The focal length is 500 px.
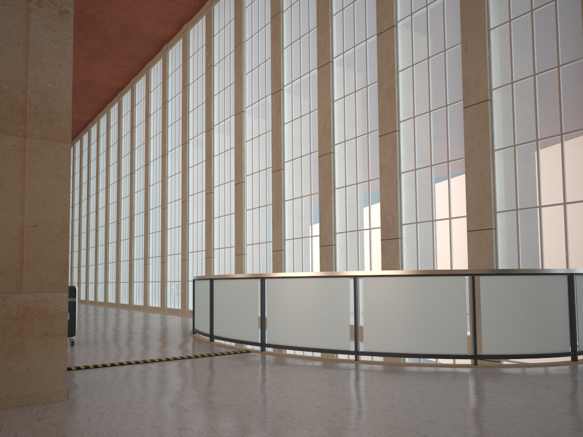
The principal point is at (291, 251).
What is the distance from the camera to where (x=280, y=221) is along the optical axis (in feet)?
70.9

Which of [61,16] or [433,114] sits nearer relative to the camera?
[61,16]

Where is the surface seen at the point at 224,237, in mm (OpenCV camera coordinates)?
(-3452, -720, 25996)

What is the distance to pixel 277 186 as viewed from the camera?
71.8 ft

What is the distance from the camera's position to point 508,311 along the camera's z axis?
9.24 metres

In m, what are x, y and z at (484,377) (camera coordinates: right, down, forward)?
(3.10, 2.03, 8.11)

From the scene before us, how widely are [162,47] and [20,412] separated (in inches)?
1264

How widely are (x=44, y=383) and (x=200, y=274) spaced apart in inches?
853

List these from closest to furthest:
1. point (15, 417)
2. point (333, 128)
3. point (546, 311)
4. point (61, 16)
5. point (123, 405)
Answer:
point (15, 417) < point (123, 405) < point (61, 16) < point (546, 311) < point (333, 128)

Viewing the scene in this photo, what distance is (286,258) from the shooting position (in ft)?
70.4

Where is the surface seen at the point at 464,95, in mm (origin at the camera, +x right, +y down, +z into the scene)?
(4896, -4414, 14227)

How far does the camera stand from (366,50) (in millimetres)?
17721

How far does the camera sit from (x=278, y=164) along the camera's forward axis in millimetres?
21869

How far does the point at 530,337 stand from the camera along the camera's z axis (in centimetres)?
925

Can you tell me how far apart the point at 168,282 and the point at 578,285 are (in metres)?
26.1

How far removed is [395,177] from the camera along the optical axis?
1630cm

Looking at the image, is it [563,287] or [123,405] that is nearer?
[123,405]

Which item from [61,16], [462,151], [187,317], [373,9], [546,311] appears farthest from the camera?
[187,317]

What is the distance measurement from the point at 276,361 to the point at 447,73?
10.2 meters

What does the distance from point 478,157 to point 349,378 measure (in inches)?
333

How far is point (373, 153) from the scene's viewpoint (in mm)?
17339

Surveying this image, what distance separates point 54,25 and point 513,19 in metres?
11.4

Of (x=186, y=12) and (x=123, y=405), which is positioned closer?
(x=123, y=405)
